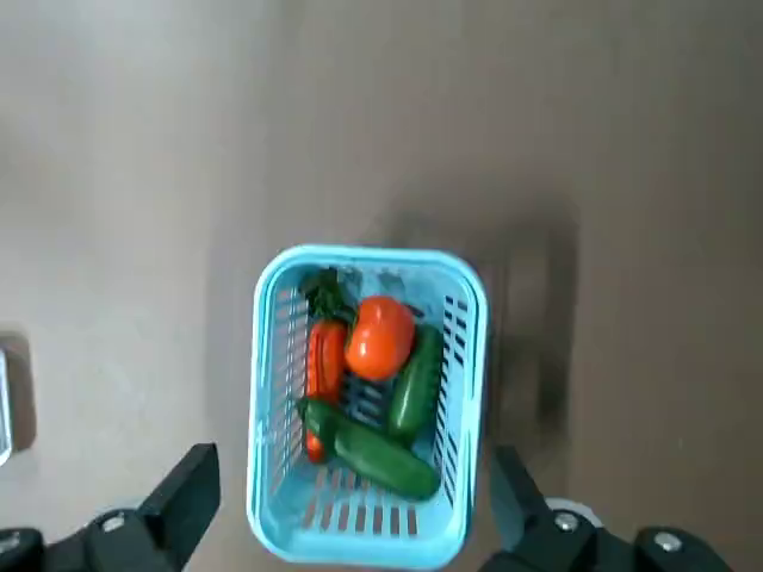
Using depth, how far is the shopping basket seen at (278, 477) from the green vegetable seen at (384, 457)? Use a full sentence. Answer: Taking depth into account, the shopping basket and the green vegetable are 10.7 centimeters apart.
What would you say the width of the tomato is? Use a full sentence. Answer: The width across the tomato works out to 6.5 centimeters.
What is the distance between the camera and the tomato? Use a full sentence. Answer: The tomato has a depth from the camera of 46.5 centimeters.
